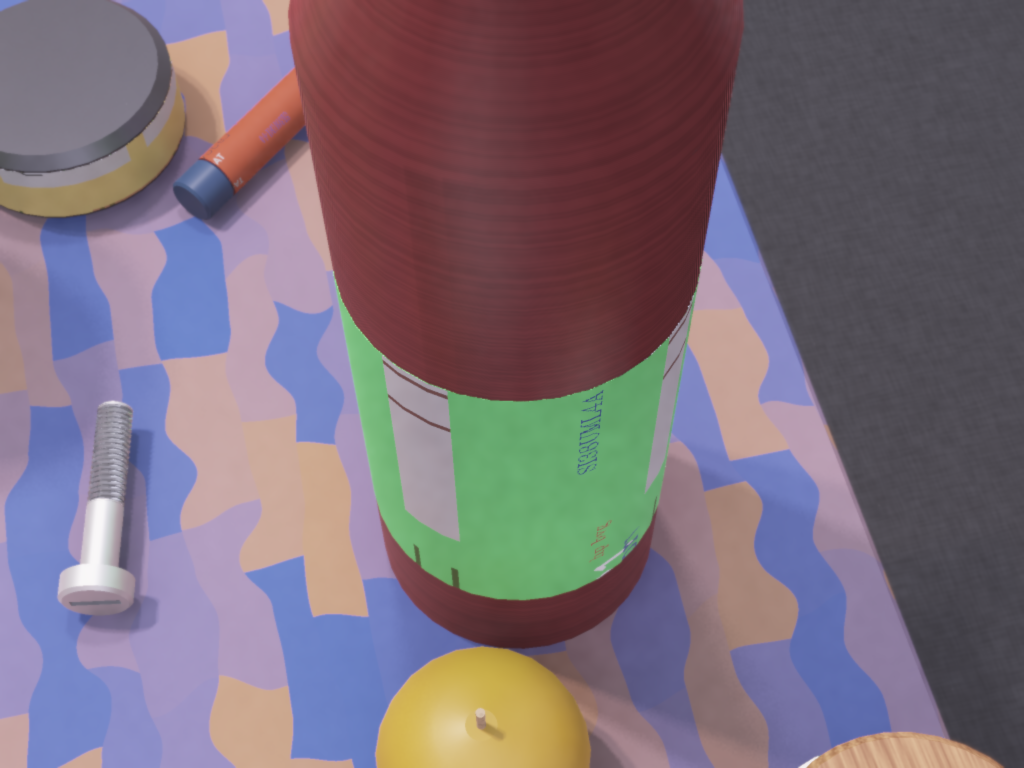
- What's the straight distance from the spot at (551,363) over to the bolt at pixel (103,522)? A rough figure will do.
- Close to 8 in.
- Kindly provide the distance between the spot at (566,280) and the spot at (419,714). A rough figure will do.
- Best guess: 6 in.
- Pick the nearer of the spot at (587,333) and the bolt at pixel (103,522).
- The spot at (587,333), by the look of it.
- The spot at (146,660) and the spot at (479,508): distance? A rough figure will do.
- Estimated: 6 in.
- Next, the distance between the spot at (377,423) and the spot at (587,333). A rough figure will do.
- About 3 in, straight-line.
